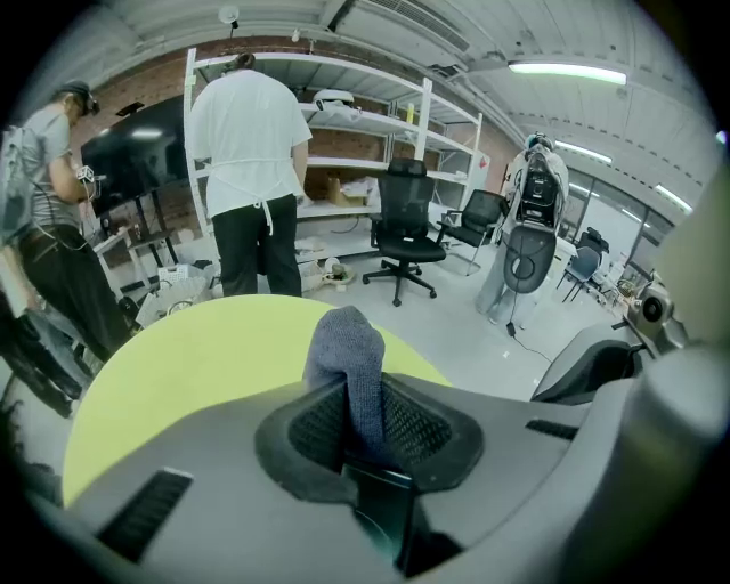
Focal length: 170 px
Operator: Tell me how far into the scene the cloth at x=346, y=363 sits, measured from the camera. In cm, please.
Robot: Somewhere near 8 centimetres.
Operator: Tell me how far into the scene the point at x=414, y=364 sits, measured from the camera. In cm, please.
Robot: Somewhere near 21 centimetres.
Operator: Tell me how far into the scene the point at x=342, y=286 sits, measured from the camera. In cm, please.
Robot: Somewhere near 156 centimetres.
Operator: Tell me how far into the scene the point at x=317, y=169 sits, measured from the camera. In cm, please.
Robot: Somewhere near 180 centimetres.
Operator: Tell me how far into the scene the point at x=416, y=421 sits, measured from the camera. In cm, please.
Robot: Somewhere near 7 centimetres.
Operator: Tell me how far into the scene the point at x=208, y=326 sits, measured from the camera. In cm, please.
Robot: Somewhere near 22 centimetres.
